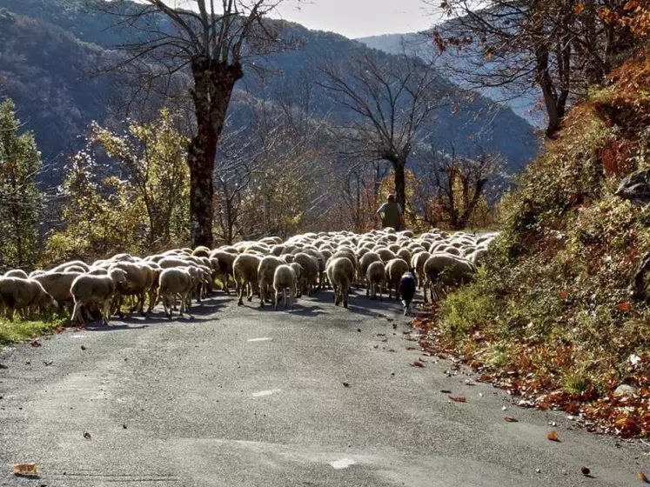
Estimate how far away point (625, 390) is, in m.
7.996
